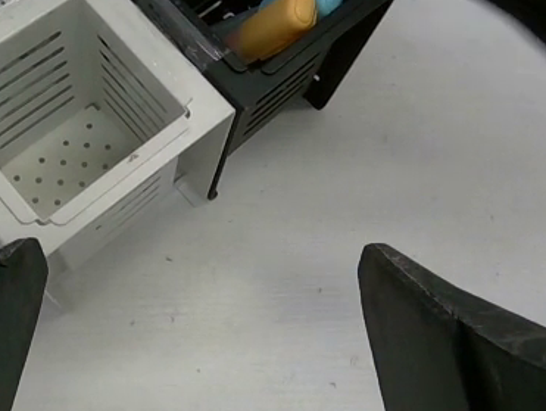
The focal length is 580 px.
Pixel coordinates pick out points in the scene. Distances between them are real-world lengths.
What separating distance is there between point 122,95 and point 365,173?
177mm

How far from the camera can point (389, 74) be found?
16.60 inches

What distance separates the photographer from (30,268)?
138 millimetres

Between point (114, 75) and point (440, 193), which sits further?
point (440, 193)

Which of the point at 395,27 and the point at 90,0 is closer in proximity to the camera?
the point at 90,0

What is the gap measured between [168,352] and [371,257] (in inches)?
8.76

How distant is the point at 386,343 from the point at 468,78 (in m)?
0.349

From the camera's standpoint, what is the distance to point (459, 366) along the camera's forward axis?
9.0cm

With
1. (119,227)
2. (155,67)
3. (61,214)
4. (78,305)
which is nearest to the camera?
(61,214)

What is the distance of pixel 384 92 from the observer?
416 mm

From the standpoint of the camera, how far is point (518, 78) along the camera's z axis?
0.444 metres

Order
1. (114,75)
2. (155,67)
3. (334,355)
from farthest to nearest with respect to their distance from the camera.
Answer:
(334,355) > (114,75) > (155,67)

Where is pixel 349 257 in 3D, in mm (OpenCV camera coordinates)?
(48, 33, 375)

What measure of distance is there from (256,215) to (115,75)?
0.434ft

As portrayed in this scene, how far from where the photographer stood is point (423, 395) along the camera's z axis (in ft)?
0.349

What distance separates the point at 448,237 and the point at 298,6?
0.200 meters

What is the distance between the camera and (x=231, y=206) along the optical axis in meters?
0.368

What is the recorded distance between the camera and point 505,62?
44.5 centimetres

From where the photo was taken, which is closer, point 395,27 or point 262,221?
point 262,221

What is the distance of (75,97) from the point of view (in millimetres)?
321

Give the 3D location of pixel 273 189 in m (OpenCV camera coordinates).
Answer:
(-0.001, -0.011, 0.377)

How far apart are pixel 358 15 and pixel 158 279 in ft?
0.612

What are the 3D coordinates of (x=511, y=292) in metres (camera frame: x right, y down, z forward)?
(0.154, 0.056, 0.390)
